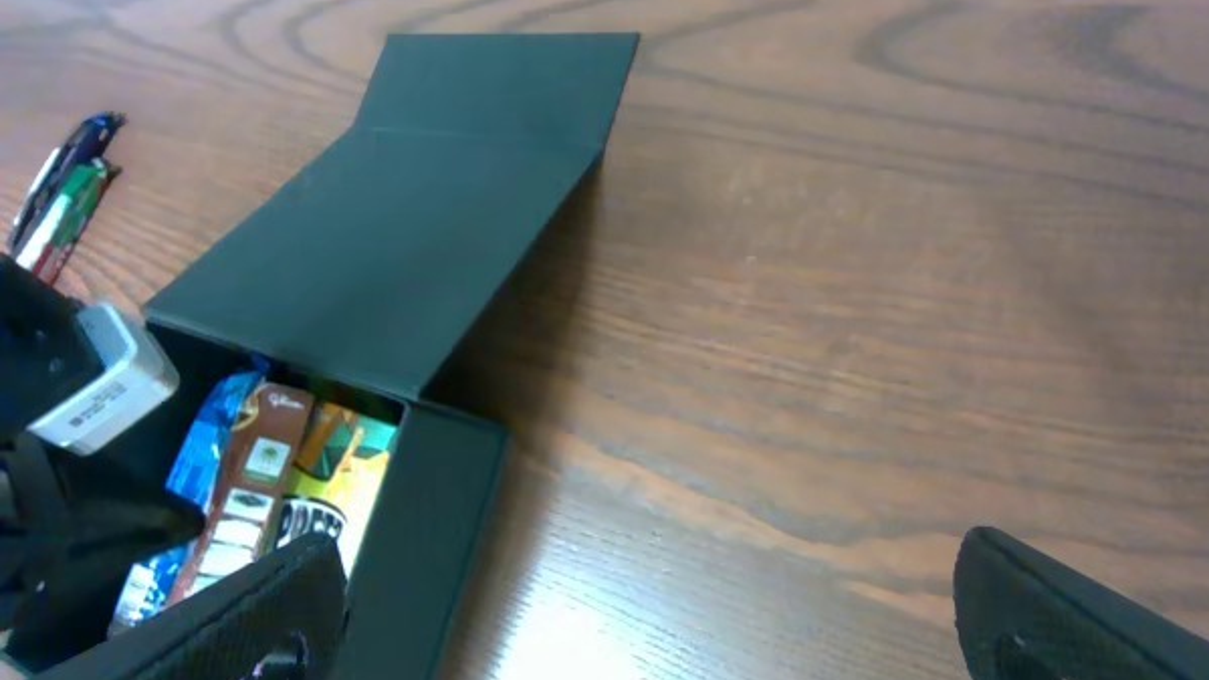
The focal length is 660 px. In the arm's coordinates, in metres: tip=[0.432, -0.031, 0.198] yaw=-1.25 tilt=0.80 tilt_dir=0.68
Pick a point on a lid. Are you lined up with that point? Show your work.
Lid: pixel (348, 283)
Going straight down, the gripper lands at: (804, 562)
Offset right in the picture ≈ -0.211 m
Offset up in the picture ≈ 0.132 m
Picture right, in the arm's axes = (cos(yaw), sin(yaw)) = (cos(-1.25), sin(-1.25)) = (0.315, -0.949)
Picture up, in the arm's axes = (-sin(yaw), cos(yaw)) = (0.949, 0.315)
Move = offset right * picture right + offset up * picture up = -0.211 * (0.315, -0.949) + 0.132 * (0.949, 0.315) = (0.059, 0.242) m
Goal = tip + move = (0.432, -0.031) + (0.059, 0.242) = (0.491, 0.211) m
Length of the move = sqrt(0.059^2 + 0.242^2) = 0.249 m
Lined up (within 0.02 m)? 0.249 >= 0.02, so no
